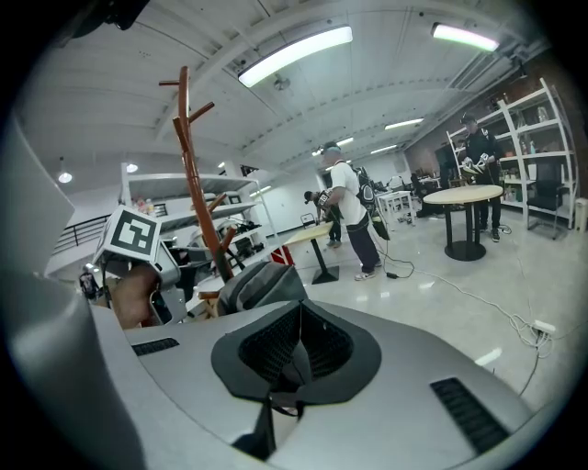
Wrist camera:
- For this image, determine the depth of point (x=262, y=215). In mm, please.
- ~5957 millimeters
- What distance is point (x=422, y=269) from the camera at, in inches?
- ~50.8 inches
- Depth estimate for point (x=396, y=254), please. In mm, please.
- ~1835 millimeters
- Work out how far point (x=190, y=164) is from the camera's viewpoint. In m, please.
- ~0.263 meters
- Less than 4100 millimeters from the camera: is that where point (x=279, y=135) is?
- yes
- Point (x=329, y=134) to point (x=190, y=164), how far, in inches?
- ~164.4 inches
